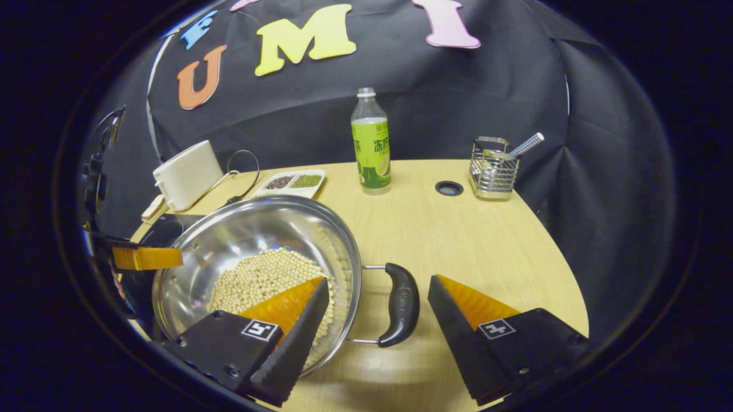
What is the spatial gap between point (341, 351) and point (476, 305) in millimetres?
141

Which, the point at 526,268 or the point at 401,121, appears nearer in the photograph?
the point at 526,268

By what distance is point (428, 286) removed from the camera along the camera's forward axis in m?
0.20

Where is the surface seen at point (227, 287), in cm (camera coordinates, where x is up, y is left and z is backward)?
(-12.5, 18.9, -20.1)

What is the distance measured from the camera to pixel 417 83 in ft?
1.55

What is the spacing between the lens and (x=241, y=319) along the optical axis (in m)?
0.07

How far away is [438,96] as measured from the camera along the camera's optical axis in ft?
1.60

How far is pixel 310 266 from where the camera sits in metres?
0.23

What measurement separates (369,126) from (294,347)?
0.32m

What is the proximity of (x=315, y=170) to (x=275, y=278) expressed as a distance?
0.33m

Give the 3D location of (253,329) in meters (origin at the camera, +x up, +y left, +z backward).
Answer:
(-0.064, 0.053, -0.064)

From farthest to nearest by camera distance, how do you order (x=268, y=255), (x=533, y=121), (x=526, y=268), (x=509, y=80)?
1. (x=533, y=121)
2. (x=509, y=80)
3. (x=268, y=255)
4. (x=526, y=268)

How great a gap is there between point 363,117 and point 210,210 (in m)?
0.44

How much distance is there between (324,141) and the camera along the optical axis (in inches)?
24.37

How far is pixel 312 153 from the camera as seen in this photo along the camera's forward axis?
2.127 ft

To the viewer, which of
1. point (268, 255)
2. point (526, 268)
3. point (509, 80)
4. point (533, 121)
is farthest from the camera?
point (533, 121)

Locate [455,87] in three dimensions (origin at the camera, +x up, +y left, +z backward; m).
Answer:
(0.403, -0.263, -0.458)

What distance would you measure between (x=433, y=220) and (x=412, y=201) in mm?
66

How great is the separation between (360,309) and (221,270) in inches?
8.38

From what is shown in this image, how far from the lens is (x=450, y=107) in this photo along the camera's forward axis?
50.3cm

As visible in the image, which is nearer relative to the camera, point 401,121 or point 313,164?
point 401,121

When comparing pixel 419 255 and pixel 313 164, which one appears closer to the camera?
pixel 419 255

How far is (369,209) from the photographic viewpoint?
345mm
